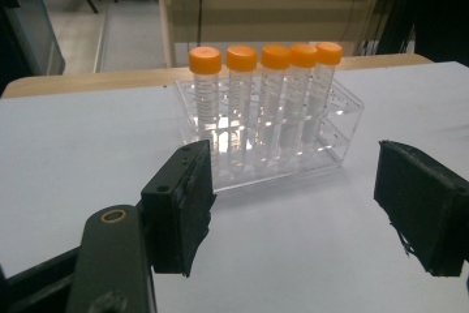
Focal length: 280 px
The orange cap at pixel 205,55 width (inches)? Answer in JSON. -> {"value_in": 0.8}
